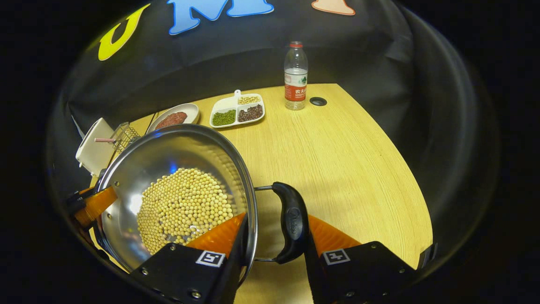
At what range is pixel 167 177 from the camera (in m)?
0.204

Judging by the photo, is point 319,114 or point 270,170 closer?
point 270,170

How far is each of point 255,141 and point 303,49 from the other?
396 millimetres

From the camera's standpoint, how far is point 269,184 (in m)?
0.267

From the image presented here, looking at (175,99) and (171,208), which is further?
(175,99)

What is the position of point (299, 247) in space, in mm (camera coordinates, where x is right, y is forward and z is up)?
(21, 87, -79)

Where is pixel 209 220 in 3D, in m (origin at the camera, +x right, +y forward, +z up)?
(-0.075, 0.159, -0.097)

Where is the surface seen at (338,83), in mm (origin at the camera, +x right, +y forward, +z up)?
(274, 507, 316)

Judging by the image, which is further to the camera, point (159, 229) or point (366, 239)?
point (366, 239)

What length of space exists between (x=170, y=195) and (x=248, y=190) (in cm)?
15.1

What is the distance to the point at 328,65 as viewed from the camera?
440 millimetres

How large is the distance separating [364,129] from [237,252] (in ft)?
1.312

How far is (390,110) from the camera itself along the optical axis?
493 millimetres

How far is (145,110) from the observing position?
0.485 m

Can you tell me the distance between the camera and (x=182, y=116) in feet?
1.432

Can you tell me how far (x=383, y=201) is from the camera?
209 mm

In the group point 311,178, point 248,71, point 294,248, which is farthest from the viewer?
point 248,71

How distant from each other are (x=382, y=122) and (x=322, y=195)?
0.590m

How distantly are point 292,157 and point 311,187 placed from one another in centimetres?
8.1

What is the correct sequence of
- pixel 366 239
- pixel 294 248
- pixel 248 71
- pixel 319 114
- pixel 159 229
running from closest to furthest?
pixel 294 248 < pixel 159 229 < pixel 366 239 < pixel 319 114 < pixel 248 71

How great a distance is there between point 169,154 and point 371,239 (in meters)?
0.363

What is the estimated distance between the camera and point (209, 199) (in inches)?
7.00

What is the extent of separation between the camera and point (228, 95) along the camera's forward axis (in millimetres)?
523
